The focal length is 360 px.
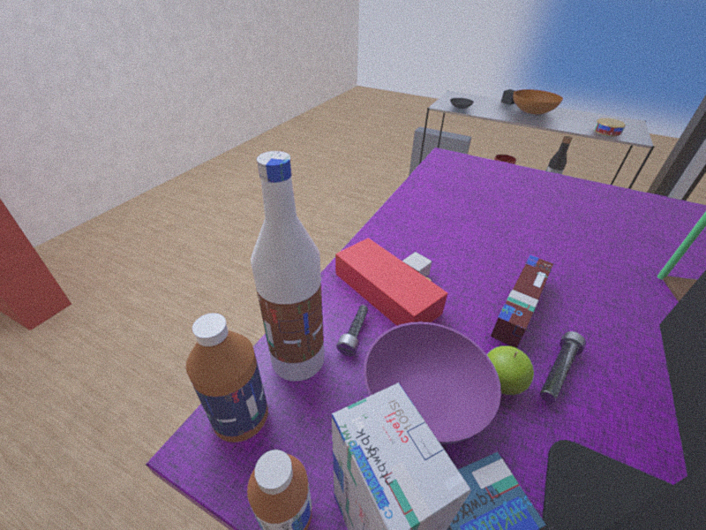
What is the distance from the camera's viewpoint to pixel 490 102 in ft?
4.747

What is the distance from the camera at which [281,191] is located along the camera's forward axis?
0.338 meters

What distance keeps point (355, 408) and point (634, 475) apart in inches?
14.05

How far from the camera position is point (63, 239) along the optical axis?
2150 millimetres

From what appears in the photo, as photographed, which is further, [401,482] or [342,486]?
[342,486]

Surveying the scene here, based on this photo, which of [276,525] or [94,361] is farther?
[94,361]

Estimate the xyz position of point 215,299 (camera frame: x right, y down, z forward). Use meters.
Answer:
(-0.682, 0.169, 1.809)

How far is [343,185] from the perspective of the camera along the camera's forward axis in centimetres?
275.3

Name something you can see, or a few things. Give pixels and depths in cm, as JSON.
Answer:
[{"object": "bowl", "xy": [437, 377], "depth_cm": 49.9}, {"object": "box", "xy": [389, 283], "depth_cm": 57.6}, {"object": "bolt", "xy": [562, 365], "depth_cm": 49.7}, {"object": "bottle", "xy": [280, 493], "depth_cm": 30.3}]

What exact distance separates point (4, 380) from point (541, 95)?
2.380 m

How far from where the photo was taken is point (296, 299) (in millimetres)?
398

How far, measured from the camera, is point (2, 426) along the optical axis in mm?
1302

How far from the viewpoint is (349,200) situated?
101.71 inches

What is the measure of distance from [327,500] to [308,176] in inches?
104.69

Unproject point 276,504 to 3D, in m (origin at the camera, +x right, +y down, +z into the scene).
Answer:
(-0.064, 0.200, 0.304)

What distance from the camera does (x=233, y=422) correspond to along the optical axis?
0.402m

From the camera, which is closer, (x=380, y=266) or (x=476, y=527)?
(x=476, y=527)

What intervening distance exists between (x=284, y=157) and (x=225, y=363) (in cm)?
20.5
